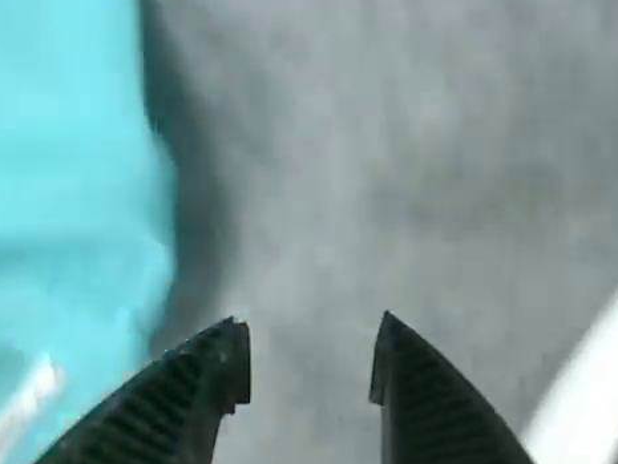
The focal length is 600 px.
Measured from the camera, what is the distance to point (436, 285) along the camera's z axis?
168 millimetres

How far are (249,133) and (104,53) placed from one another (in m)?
0.038

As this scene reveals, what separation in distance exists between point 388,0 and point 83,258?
103mm

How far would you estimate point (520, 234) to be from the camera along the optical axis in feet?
0.525

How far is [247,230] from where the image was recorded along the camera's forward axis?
0.530 feet

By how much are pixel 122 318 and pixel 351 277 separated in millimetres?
67

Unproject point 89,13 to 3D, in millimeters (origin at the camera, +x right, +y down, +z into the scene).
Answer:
(-49, -49, 136)

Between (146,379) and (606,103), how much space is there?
0.387ft

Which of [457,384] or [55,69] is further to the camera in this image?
[55,69]

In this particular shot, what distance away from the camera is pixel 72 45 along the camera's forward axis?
14.0cm

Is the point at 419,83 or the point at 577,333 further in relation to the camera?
the point at 577,333

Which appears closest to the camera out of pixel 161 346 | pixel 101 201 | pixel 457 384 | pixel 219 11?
pixel 457 384

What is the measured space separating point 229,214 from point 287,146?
2.5 cm

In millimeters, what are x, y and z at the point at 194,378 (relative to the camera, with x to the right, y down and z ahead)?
(-21, 27, 109)

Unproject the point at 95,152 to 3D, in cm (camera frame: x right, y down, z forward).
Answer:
(-5.4, -2.0, 15.2)

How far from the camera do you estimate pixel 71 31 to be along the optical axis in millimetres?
138

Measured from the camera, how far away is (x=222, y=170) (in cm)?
15.3

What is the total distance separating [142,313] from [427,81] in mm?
100

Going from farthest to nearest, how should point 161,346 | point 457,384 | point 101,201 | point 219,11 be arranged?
point 161,346
point 101,201
point 219,11
point 457,384

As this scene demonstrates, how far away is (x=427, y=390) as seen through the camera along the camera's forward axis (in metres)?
0.107

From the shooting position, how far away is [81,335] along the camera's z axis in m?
0.177

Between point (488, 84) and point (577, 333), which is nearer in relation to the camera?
point (488, 84)

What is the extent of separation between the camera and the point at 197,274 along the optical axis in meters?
0.169
